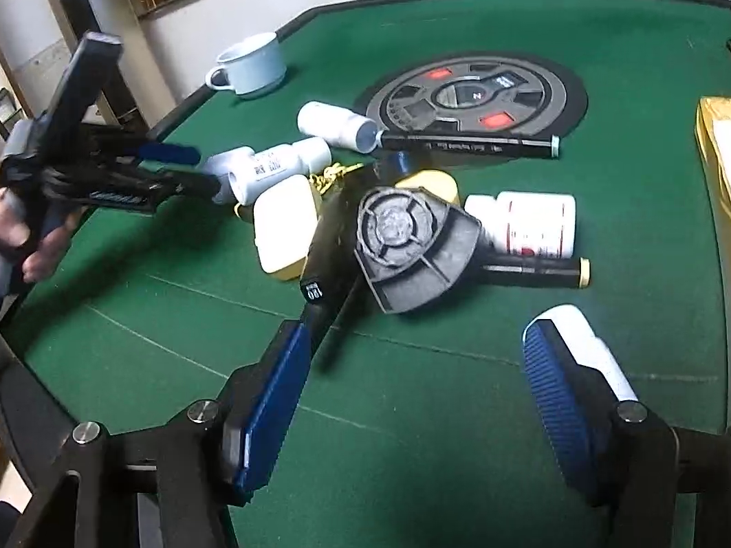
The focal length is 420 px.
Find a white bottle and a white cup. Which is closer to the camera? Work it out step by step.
White bottle: at (255, 174), depth ~ 29.1 cm
White cup: at (251, 68), depth ~ 46.6 cm
Depths: 29.1 < 46.6
Closer: white bottle
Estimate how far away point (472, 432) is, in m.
0.170
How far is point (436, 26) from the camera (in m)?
0.565
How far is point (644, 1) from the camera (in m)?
0.549
